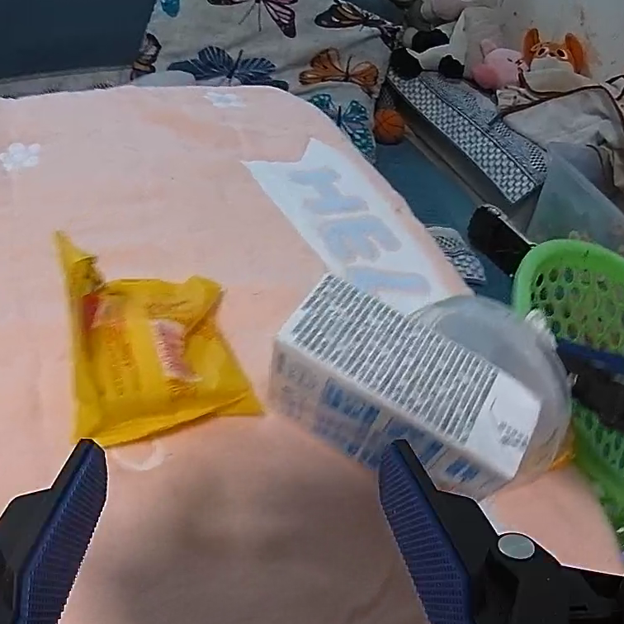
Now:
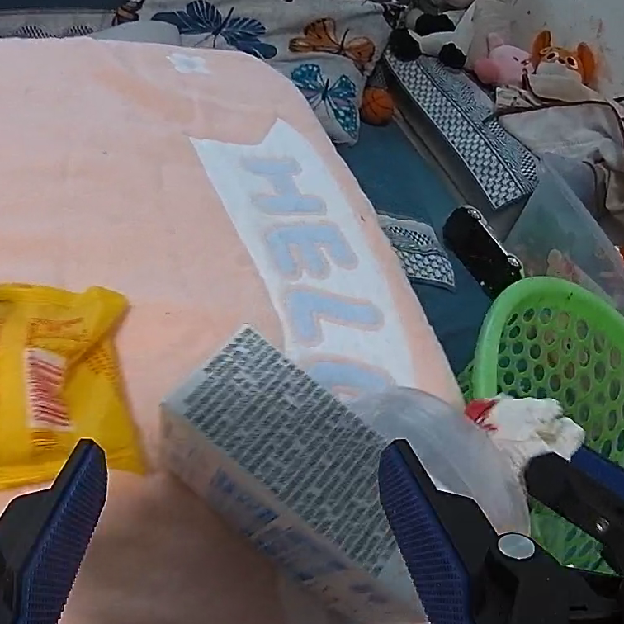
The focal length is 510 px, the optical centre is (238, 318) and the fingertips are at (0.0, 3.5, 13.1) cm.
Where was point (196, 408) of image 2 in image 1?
[302, 336]
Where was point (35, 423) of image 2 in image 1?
[170, 374]
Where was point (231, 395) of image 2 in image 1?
[327, 322]
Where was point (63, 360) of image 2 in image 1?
[182, 328]
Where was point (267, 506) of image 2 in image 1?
[369, 404]
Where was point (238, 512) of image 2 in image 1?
[344, 424]
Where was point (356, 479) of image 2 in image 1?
[434, 372]
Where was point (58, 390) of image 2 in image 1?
[180, 351]
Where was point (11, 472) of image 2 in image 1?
[145, 423]
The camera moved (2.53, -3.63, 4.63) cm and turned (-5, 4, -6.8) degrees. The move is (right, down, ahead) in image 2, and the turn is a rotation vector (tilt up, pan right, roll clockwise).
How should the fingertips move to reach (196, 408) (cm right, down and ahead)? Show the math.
Match in image 1: (302, 336)
Lens distortion: small
With the camera's turn undone = (302, 336) rotated by (5, -4, 6.8) degrees = (266, 297)
Parallax in y = 297 - 408 = -111 px
Pixels from centre = 297 - 318 = -21 px
Depth = (focal length * move down - pixels from centre * move ahead) / parallax = (510 * (-3.63) - (-21) * 4.63) / (-111) = (-1851.3 - (-97.23)) / (-111) = -1754.07 / (-111) = 15.8 cm
Right of the camera = (x - centre x) * depth / focal length = (196 - 238) * 15.8 / 510 = -1.3 cm
Down from the camera = (y - centre y) * depth / focal length = (408 - 318) * 15.8 / 510 = 2.8 cm
From the fingertips = (right, down, depth) - fingertips = (-1.3, 2.8, 15.8) - (0.0, 3.5, 13.1) = (-1.3, -0.7, 2.7) cm
Is that point where the fingertips would close? no
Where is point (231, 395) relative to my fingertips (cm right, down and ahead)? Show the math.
Match in image 1: (327, 322)
Lens distortion: small
With the camera's turn undone = (327, 322) rotated by (5, -4, 6.8) degrees = (292, 286)
Parallax in y = 286 - 395 = -109 px
Pixels from centre = 286 - 318 = -32 px
Depth = (focal length * move down - pixels from centre * move ahead) / parallax = (510 * (-3.63) - (-32) * 4.63) / (-109) = (-1851.3 - (-148.16)) / (-109) = -1703.14 / (-109) = 15.6 cm
Right of the camera = (x - centre x) * depth / focal length = (231 - 238) * 15.6 / 510 = -0.2 cm
Down from the camera = (y - centre y) * depth / focal length = (395 - 318) * 15.6 / 510 = 2.4 cm
From the fingertips = (right, down, depth) - fingertips = (-0.2, 2.4, 15.6) - (0.0, 3.5, 13.1) = (-0.2, -1.1, 2.5) cm
Is that point where the fingertips would close? no
